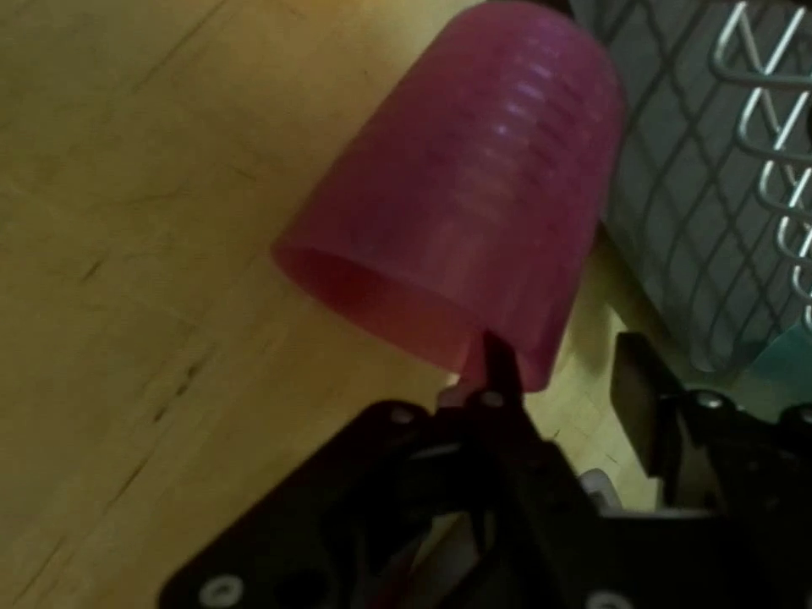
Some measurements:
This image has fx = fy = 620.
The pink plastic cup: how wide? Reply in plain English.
To grasp the pink plastic cup, the gripper must open about 6.2 cm.

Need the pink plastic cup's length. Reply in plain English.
The object referred to as the pink plastic cup is roughly 9.7 cm long.

